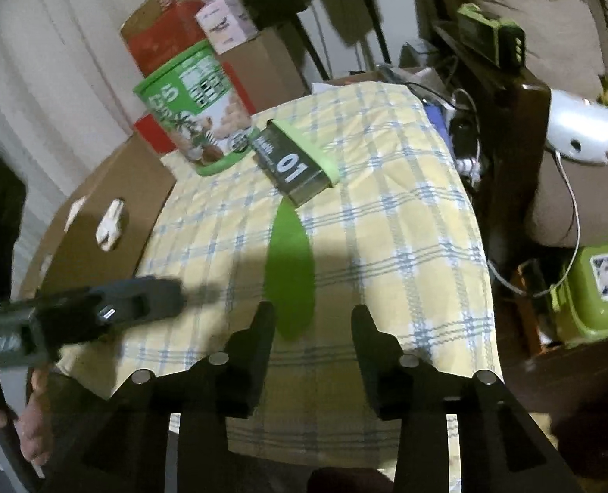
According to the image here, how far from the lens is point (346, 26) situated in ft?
2.38

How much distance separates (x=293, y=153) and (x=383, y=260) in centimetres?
11.4

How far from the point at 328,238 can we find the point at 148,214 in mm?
228

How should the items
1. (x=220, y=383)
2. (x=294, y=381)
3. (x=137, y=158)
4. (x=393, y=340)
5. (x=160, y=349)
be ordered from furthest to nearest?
1. (x=137, y=158)
2. (x=160, y=349)
3. (x=294, y=381)
4. (x=393, y=340)
5. (x=220, y=383)

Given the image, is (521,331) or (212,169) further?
(521,331)

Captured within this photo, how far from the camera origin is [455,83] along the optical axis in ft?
1.55

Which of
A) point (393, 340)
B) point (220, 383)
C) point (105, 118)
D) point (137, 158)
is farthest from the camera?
point (105, 118)

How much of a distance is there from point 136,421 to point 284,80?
770 millimetres

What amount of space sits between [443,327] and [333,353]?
0.192ft

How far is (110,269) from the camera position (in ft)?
0.71

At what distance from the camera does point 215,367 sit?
2.88 inches

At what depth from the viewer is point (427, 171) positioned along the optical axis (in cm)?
17.4

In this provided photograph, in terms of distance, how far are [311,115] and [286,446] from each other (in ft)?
1.04

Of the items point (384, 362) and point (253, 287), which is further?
point (253, 287)

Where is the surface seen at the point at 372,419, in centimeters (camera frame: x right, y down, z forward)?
(3.2, 8.3, 10.4)

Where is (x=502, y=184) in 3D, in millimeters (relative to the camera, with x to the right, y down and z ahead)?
(331, -103, 344)

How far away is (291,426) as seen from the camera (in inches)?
4.49

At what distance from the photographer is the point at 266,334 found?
95mm

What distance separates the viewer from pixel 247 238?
20.8 cm

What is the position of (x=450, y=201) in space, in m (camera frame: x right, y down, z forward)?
(0.100, -0.031, 0.161)

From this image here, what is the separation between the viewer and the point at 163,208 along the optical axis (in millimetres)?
302

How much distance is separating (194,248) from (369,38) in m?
1.01
